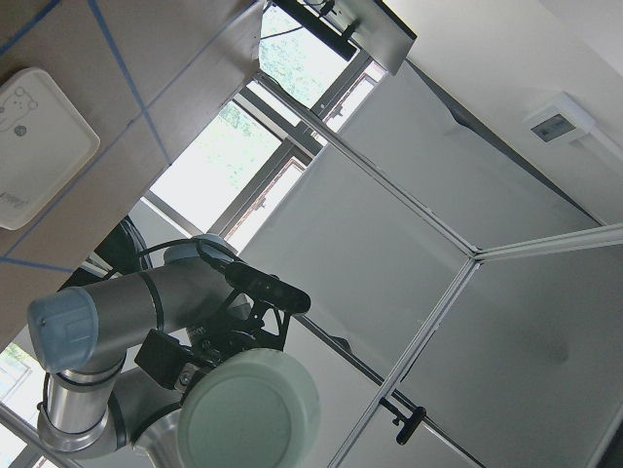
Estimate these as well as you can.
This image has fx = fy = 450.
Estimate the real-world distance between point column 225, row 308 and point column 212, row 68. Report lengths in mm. That's roughly 736 mm.
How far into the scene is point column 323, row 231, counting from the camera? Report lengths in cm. It's roughly 226.6 cm from the lens.
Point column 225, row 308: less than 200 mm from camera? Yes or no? No.
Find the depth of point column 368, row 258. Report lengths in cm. Depth: 229.5 cm.
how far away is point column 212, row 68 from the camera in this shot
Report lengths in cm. I'd say 103.4 cm.
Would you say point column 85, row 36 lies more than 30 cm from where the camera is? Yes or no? Yes.
